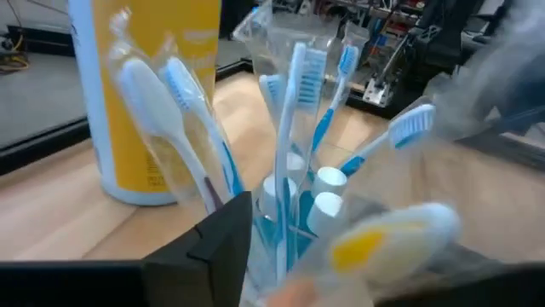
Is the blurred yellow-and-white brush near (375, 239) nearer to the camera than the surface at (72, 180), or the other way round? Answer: The blurred yellow-and-white brush near (375, 239).
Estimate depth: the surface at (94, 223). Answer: 24.0 cm.
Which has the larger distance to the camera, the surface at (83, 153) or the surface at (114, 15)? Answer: The surface at (83, 153).
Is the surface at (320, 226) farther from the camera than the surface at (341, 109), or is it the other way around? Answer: The surface at (341, 109).
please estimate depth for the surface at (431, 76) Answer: 50.8 cm.
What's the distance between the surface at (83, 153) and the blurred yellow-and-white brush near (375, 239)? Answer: 34.0 cm.
